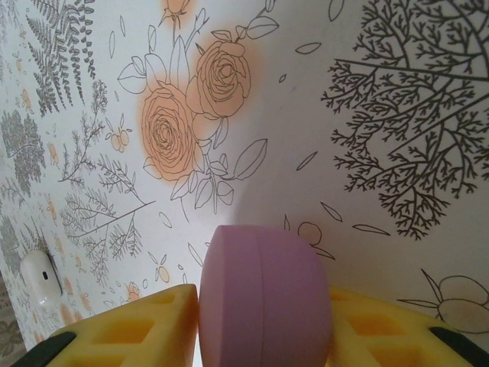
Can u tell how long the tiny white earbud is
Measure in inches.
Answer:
2.4 inches
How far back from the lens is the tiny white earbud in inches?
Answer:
11.5 inches
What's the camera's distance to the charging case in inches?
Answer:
2.6 inches
